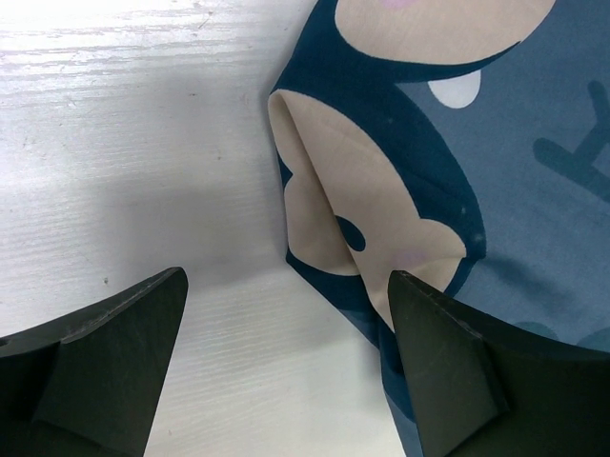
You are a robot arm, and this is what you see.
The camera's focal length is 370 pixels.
The cloth at (507,132) sideways from the fingers: how far? Tell me briefly.

Around 0.103m right.

Depth reading at the cloth at (507,132)? Answer in a sentence.

It's roughly 0.174m from the lens.

